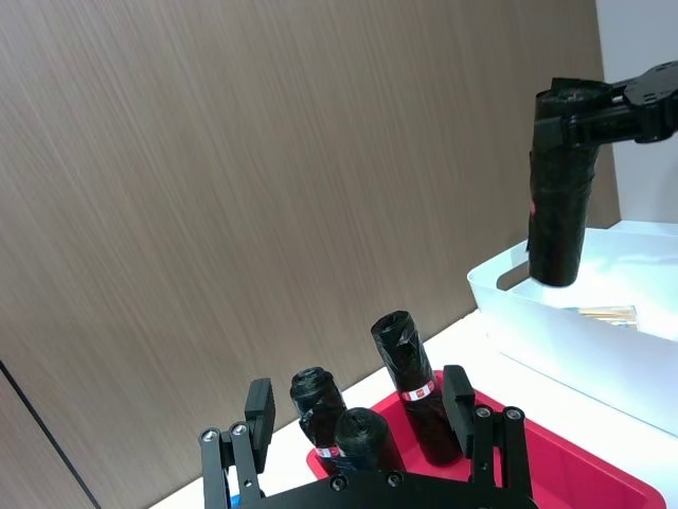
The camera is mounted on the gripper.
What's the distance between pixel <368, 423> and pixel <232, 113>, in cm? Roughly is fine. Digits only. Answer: 38
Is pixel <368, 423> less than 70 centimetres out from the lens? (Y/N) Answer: Y.
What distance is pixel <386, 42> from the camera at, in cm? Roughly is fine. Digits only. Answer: 57
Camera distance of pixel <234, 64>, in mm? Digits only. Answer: 490
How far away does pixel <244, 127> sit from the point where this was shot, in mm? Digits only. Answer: 504
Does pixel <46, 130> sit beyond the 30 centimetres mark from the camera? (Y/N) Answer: Y.
